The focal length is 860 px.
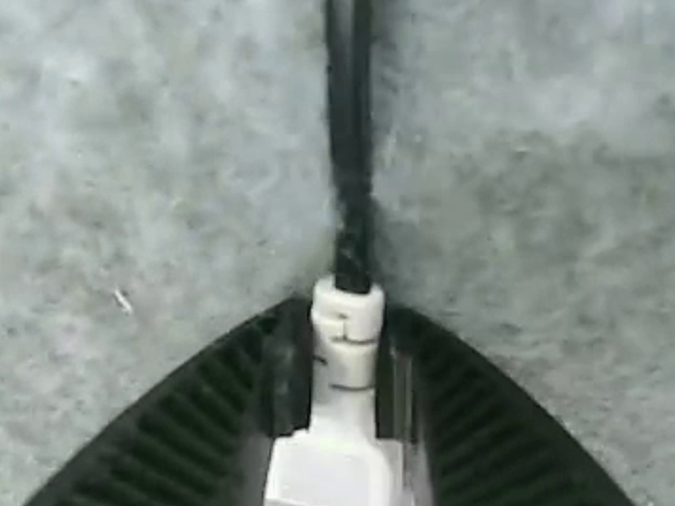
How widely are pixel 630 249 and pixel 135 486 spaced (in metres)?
0.067

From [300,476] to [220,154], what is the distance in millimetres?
51

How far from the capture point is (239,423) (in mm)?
103

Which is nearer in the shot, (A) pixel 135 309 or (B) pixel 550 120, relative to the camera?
(B) pixel 550 120

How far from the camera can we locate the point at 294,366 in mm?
112

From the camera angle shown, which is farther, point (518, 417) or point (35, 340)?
point (35, 340)

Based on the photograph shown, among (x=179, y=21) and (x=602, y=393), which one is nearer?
(x=179, y=21)

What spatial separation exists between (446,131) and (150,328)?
51 mm

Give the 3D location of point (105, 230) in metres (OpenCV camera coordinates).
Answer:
(-0.031, -0.003, 0.117)

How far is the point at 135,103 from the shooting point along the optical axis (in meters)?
0.107

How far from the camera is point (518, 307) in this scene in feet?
0.388

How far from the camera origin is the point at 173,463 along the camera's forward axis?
97 mm

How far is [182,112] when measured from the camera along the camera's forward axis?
0.107 m

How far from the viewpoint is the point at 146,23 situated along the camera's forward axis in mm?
101

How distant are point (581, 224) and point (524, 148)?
14mm

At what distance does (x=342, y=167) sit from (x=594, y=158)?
0.031 metres

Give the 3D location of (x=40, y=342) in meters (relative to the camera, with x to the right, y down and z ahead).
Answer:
(-0.043, 0.013, 0.128)

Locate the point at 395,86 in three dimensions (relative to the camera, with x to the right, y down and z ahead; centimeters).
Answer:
(0.7, -2.0, 10.2)

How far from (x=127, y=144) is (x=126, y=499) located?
0.043m

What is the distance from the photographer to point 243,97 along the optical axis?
105mm

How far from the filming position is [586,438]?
0.428 ft
